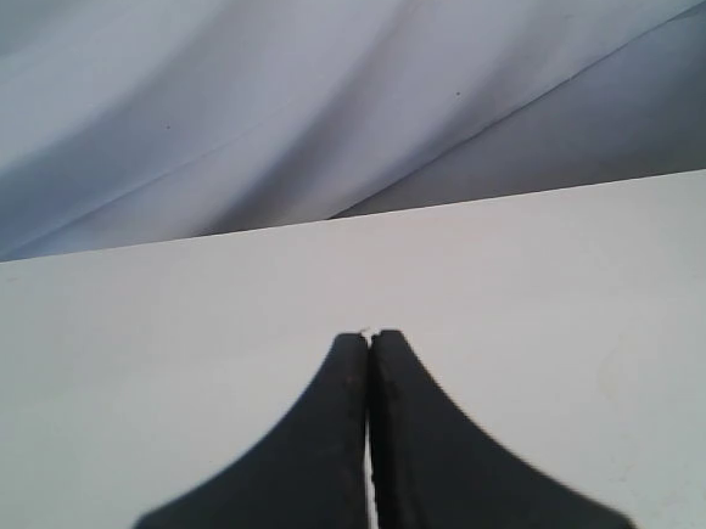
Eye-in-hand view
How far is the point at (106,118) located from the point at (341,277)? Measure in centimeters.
Around 33.8cm
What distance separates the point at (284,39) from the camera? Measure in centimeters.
Around 61.8cm
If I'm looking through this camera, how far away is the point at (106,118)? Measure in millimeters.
Around 650mm
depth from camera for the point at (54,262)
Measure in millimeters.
Around 557mm
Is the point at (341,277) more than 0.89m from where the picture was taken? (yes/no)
No
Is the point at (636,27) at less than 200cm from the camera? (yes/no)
Yes
